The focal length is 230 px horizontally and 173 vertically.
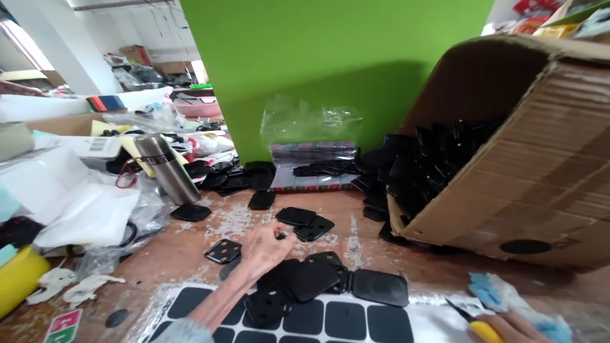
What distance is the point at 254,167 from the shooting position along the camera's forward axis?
70.5cm

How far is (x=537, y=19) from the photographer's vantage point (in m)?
2.00

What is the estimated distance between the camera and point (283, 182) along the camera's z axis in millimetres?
614

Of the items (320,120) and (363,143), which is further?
(363,143)

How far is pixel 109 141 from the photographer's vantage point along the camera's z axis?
58.0cm

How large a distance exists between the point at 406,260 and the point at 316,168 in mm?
368

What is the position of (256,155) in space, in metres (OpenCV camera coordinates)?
(-0.142, -0.060, 0.680)

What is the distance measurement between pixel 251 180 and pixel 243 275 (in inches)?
16.82

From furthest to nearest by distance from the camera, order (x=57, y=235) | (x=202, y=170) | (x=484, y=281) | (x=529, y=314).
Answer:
(x=202, y=170)
(x=57, y=235)
(x=484, y=281)
(x=529, y=314)

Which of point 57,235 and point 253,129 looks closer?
point 57,235

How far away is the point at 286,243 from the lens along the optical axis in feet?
1.08

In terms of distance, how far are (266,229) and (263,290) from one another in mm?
125

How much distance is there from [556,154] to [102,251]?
0.69 meters

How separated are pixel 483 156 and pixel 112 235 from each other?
24.98 inches

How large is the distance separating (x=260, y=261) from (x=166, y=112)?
45.86 inches

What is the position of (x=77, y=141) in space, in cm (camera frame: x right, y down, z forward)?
(-57.3, -10.1, 57.9)

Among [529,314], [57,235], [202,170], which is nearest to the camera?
[529,314]

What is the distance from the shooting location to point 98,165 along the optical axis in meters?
0.56

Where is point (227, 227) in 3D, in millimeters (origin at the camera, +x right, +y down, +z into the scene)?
(-174, 166, 505)

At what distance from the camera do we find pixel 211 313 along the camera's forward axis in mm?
225

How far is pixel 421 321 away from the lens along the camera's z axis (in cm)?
29.9

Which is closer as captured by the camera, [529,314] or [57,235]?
[529,314]

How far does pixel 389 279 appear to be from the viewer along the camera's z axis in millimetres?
349
